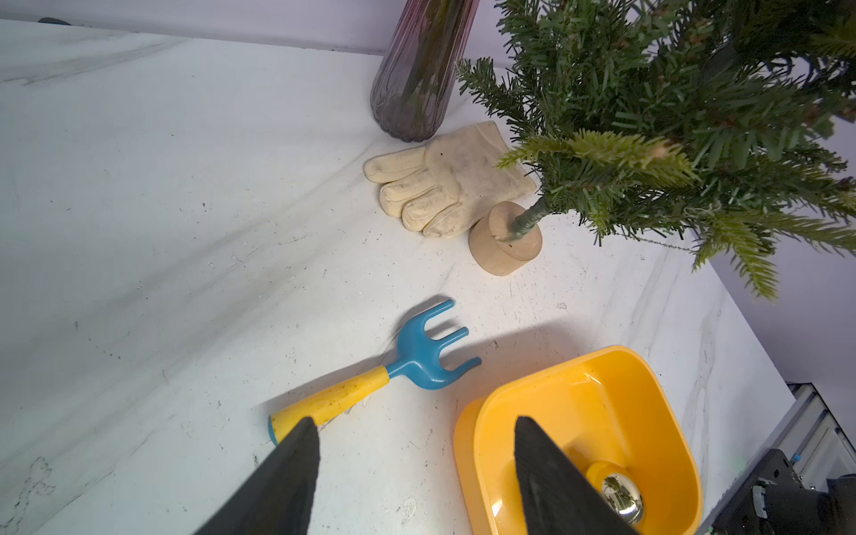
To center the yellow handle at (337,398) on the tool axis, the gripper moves 7.2 centimetres to the left and 12.2 centimetres down.
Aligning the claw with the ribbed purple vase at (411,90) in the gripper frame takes 1.3 centimetres to the left and 9.9 centimetres up.
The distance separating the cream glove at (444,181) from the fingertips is 34.6 centimetres.
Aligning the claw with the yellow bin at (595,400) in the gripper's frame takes 21.5 centimetres to the right and 22.2 centimetres down.
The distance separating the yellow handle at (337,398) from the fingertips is 18.4 centimetres.
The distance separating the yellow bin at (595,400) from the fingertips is 36.7 centimetres.
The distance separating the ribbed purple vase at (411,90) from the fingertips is 36.2 centimetres.
